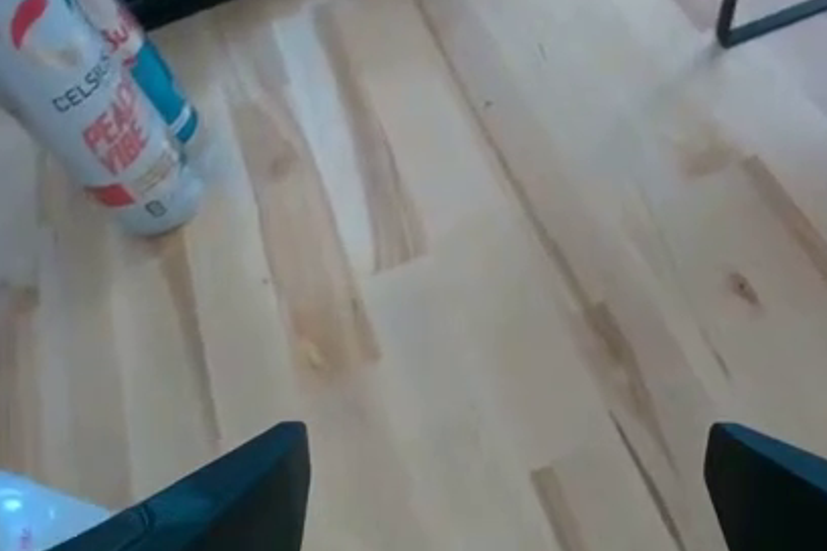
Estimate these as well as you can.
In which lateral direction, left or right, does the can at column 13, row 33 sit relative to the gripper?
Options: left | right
left

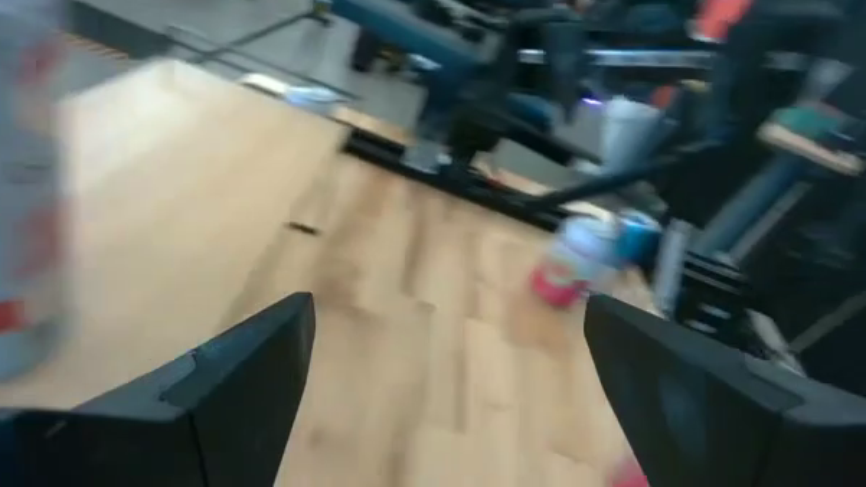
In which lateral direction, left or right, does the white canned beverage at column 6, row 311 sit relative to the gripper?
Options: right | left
left

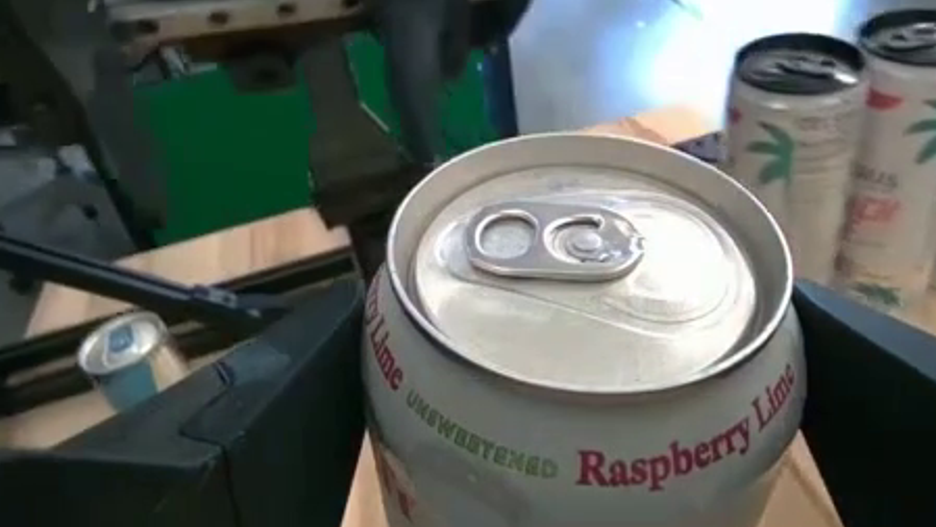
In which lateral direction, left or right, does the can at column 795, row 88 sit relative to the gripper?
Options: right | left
right

